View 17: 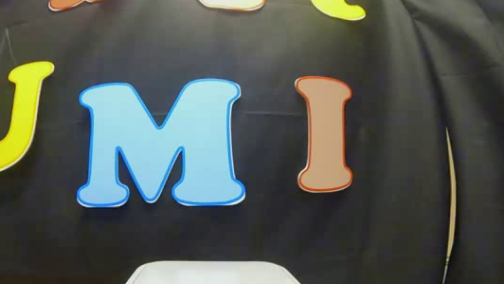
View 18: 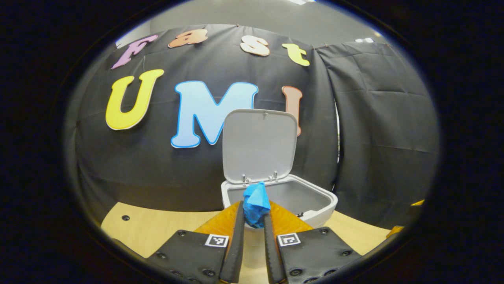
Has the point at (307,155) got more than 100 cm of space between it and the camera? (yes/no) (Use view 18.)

no

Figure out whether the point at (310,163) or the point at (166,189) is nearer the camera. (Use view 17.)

point at (166,189)

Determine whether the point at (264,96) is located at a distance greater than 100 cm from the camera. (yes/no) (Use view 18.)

no

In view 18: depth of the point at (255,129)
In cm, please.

30.8

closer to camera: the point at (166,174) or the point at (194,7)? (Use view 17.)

point at (166,174)

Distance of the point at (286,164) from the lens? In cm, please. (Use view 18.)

35.1

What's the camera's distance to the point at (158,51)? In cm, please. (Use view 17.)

61.4

